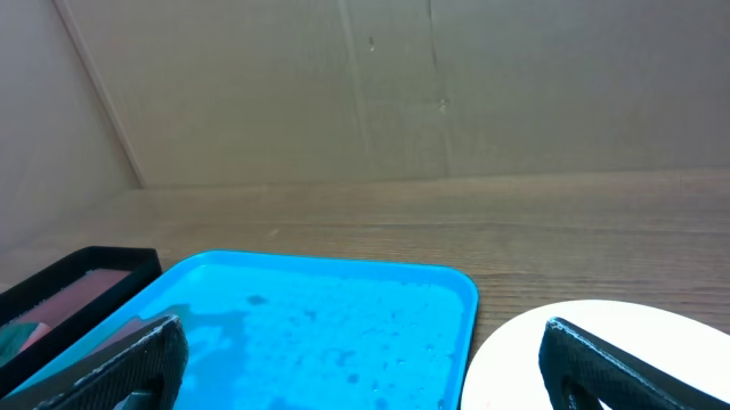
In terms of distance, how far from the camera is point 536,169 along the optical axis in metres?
0.57

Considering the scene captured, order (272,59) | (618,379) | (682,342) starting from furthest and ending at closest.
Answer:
(272,59) > (682,342) > (618,379)

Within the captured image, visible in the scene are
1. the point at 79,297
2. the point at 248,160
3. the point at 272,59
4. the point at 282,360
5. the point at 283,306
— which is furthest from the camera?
the point at 248,160

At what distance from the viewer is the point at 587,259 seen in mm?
373

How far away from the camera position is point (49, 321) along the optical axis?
47.7cm

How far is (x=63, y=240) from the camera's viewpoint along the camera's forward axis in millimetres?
758

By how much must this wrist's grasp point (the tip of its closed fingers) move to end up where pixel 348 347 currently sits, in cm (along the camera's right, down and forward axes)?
(-1.2, 9.5, 23.6)

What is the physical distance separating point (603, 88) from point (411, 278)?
369 millimetres

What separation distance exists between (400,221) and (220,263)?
262 mm

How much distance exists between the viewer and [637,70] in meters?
0.47

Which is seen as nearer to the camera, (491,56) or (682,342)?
(682,342)

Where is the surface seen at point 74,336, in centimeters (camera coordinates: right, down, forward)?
(-31.8, 14.7, 40.6)

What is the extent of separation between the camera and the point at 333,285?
42.2cm

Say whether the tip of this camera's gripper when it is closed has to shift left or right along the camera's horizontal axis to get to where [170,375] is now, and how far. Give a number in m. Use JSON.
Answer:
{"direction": "left", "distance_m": 0.046}

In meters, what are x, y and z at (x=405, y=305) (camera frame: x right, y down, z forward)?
(0.043, 0.101, 0.365)

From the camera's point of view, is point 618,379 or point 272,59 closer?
point 618,379

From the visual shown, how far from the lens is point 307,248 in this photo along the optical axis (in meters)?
0.51

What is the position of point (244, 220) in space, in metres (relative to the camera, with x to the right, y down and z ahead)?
(-0.206, 0.030, 0.653)

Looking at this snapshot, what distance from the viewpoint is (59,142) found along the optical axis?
0.86 m

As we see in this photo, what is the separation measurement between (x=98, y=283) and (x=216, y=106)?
39.8cm

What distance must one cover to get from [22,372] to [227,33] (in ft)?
1.91

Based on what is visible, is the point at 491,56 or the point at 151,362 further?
the point at 491,56

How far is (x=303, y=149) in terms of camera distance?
0.72m

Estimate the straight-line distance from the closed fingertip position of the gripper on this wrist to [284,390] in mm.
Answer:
250

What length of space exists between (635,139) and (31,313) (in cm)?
86.1

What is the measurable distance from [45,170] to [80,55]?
0.917 feet

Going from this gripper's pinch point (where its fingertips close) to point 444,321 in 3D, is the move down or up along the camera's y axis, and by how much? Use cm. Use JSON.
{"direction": "down", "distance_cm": 7.3}
